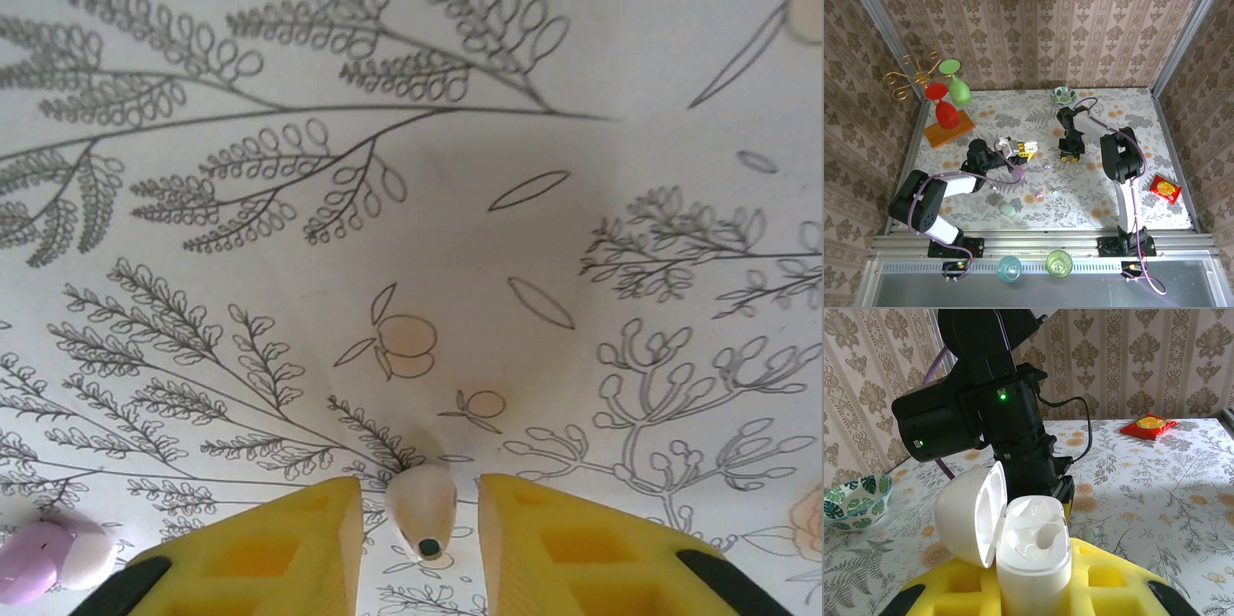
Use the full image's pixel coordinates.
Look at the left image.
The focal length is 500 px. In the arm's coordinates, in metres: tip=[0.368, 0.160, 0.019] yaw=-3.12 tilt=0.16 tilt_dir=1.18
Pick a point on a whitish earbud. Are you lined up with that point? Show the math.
Whitish earbud: pixel (423, 504)
Where the gripper would land: (421, 499)
Gap right in the image: about 0.001 m
Gap up in the image: about -0.001 m
Image right, in the arm's axes = (cos(yaw), sin(yaw)) = (cos(-3.12), sin(-3.12)) = (-1.000, -0.022)
Image up, in the arm's axes = (-sin(yaw), cos(yaw)) = (0.022, -1.000)
Move = gap right * image right + gap up * image up = 0.001 * (-1.000, -0.022) + (-0.001) * (0.022, -1.000) = (-0.001, 0.001) m
New position = tip + move = (0.368, 0.160) + (-0.001, 0.001) = (0.367, 0.161) m
Distance to move = sqrt((-0.001)^2 + 0.001^2) = 0.001 m
Lined up (within 0.02 m)? 0.001 < 0.02, so yes
